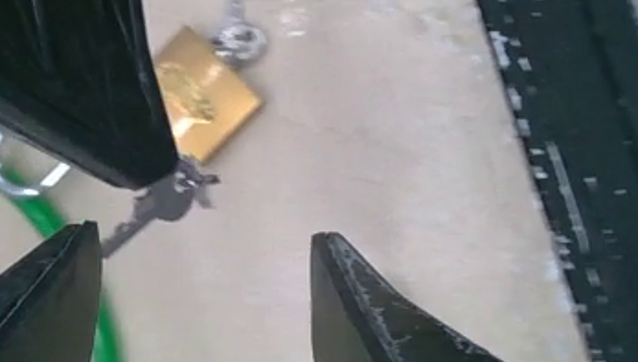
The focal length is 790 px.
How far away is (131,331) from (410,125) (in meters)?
0.165

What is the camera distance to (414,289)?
0.358 m

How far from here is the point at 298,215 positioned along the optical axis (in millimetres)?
372

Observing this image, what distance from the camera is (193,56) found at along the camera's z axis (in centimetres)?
38.0

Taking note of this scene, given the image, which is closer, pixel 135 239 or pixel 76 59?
pixel 76 59

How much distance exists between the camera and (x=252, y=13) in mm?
390

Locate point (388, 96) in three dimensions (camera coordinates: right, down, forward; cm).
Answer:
(3.1, -4.0, 37.1)

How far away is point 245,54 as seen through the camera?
38.5 cm

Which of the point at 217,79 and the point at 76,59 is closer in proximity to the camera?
the point at 76,59

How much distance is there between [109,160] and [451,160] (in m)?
0.226

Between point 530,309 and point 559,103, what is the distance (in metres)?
0.089

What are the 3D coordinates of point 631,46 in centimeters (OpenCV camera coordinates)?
(13.2, -5.8, 34.7)

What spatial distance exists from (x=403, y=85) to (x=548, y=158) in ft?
0.235

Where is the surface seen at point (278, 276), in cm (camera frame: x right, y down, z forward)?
(-2.0, 4.4, 37.0)

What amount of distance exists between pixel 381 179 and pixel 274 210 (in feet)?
0.170

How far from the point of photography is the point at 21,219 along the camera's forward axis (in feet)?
1.311

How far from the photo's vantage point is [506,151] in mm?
358

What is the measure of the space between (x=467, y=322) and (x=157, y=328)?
144 millimetres

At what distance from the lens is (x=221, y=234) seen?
14.88 inches

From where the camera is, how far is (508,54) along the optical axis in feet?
1.181
